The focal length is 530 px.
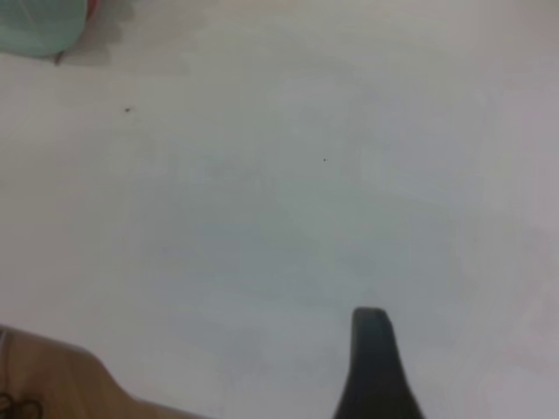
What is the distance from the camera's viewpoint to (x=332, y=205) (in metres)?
0.509

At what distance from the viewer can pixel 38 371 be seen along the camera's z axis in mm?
1296

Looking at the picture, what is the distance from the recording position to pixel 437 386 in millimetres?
424

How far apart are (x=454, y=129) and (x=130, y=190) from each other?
33.7cm

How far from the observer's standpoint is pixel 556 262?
48.2cm

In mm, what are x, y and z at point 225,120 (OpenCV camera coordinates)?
(-52, -98, 560)

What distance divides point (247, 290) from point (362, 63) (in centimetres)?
30.6

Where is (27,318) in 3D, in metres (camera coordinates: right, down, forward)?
(-0.206, 0.087, 0.446)

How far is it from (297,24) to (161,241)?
324 mm

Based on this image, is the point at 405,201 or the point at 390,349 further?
the point at 405,201

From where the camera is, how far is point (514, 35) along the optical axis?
25.07 inches

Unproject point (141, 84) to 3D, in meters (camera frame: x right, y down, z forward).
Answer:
(-0.146, -0.142, 0.584)

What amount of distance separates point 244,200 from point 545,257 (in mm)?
280

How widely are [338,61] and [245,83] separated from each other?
0.362 feet

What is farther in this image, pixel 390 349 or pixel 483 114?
pixel 483 114

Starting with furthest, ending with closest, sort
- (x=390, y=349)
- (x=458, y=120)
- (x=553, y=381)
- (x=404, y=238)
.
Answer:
(x=458, y=120) > (x=404, y=238) > (x=553, y=381) > (x=390, y=349)

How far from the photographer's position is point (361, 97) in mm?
582

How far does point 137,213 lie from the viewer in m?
0.500

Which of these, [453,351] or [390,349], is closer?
[390,349]

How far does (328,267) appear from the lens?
0.475m

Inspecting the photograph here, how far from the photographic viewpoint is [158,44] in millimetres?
617

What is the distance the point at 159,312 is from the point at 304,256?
13.5 cm

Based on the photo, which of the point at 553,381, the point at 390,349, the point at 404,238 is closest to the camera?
the point at 390,349
